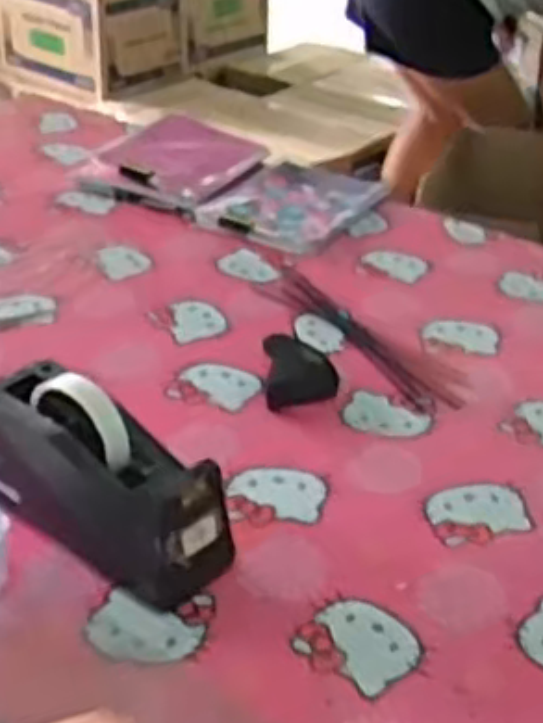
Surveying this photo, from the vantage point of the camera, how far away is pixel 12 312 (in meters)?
1.12

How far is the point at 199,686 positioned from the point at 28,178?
2.802 feet

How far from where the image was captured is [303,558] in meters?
0.83

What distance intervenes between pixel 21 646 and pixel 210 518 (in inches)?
5.89

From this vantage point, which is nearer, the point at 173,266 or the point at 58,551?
the point at 58,551

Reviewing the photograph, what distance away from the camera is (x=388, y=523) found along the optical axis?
0.86 m

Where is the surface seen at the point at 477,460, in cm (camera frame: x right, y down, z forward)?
(17.2, 8.3, 93.0)

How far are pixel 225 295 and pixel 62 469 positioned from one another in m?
0.41

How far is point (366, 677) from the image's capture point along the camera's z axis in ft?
2.40

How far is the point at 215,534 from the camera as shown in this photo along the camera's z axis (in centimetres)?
77.8

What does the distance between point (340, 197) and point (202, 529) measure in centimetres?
68.8

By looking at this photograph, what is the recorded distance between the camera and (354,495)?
88.9cm

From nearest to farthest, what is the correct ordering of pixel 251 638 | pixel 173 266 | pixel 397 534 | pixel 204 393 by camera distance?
pixel 251 638 → pixel 397 534 → pixel 204 393 → pixel 173 266

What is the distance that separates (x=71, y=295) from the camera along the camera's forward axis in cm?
116.3

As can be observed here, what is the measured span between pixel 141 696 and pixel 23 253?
0.64 meters

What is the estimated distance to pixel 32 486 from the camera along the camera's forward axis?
0.83 m

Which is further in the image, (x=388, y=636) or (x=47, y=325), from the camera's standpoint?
(x=47, y=325)

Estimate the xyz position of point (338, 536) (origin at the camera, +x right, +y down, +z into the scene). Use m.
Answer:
(0.051, 0.133, 0.851)

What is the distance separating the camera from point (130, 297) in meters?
1.16

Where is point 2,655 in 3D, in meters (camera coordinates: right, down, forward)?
(-0.178, 0.194, 0.756)

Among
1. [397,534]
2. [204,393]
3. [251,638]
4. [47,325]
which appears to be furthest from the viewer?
[47,325]

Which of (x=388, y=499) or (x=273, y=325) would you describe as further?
(x=273, y=325)

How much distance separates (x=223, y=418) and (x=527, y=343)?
0.33m
